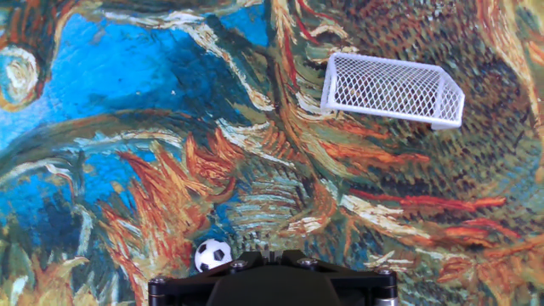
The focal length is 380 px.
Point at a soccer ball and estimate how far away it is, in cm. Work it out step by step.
Location: (212, 255)
Endpoints: (195, 260), (229, 246)
Size in the image = √((229 − 195)² + (260 − 246)²) = 37 px
Actual size ≈ 3.4 cm
Depth = focal length × actual size / size in the image = 380 × 3.4 / 37 = 34.9 cm
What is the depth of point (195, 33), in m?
0.384
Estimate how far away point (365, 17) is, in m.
0.378
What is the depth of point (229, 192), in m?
0.390
